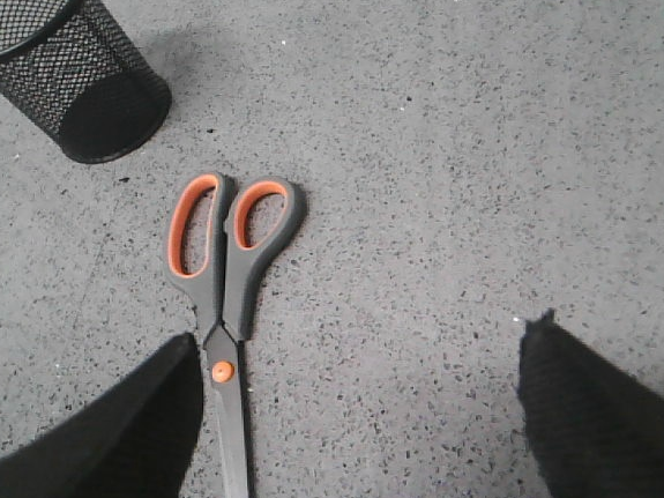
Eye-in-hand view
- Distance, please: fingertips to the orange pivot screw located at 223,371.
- The orange pivot screw located at 223,371 is 170 mm away.
